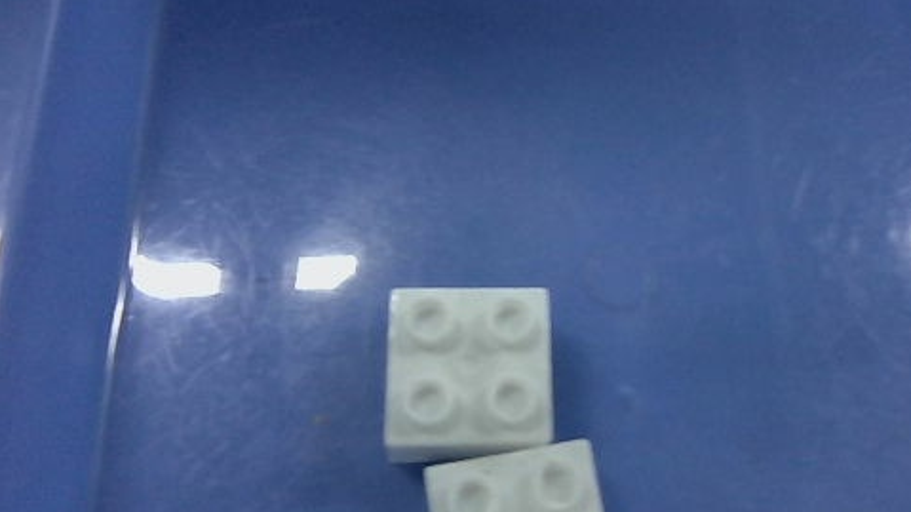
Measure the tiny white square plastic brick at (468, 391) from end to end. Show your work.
True size ≈ 3.3 cm
Endpoints: (468, 290), (468, 455)
Size in the image = 455 - 290 = 165 px
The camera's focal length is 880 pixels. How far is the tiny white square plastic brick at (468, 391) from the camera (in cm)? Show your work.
Depth = focal length × true size / size in the image = 880 × 3.3 / 165 = 17.6 cm
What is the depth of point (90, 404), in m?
0.179
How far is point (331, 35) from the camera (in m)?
0.221
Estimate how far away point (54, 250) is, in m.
0.176
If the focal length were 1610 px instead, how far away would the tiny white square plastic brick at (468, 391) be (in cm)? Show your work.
Depth = focal length × true size / size in the image = 1610 × 3.3 / 165 = 32.2 cm
